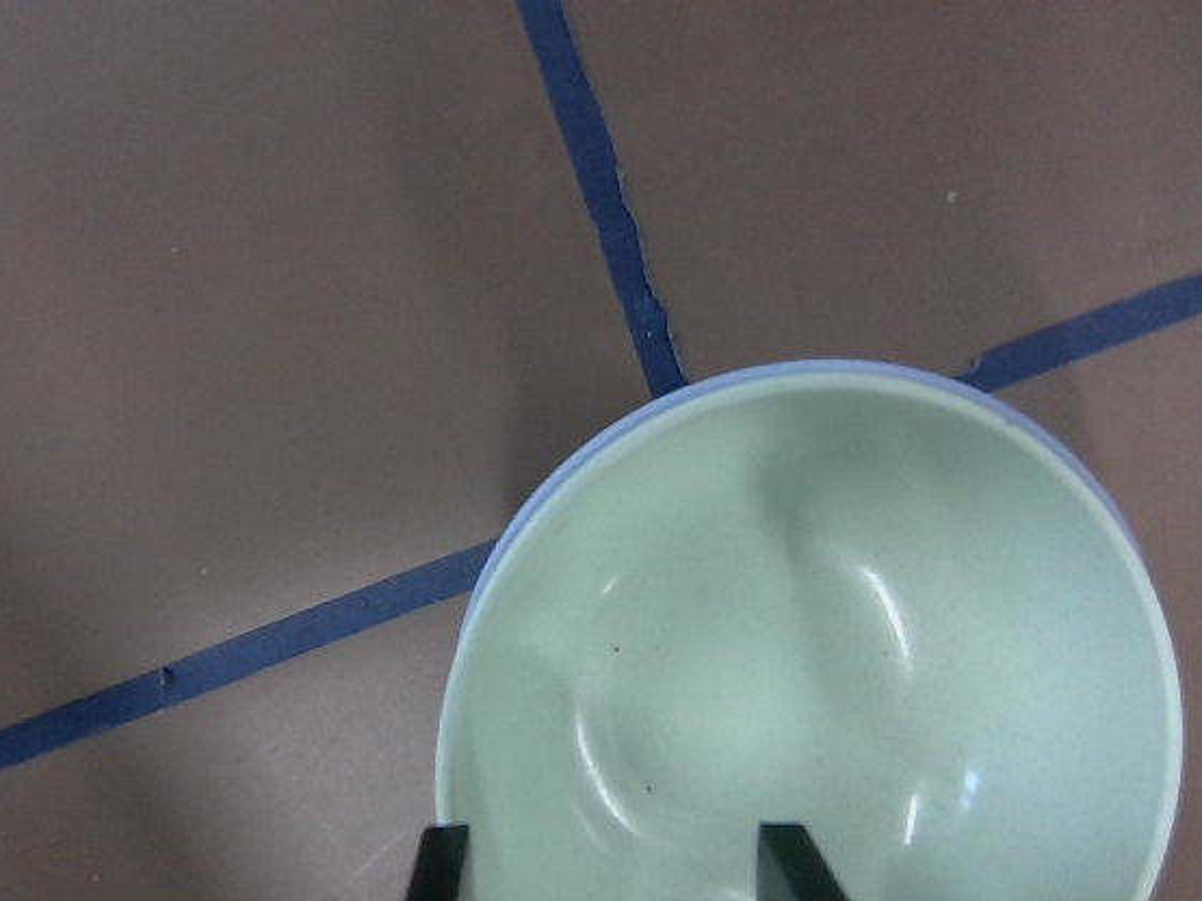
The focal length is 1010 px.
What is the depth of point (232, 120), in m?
0.224
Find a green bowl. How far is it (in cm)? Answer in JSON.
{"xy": [830, 596], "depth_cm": 24.0}
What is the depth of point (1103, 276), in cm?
23.6
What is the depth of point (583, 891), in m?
0.215
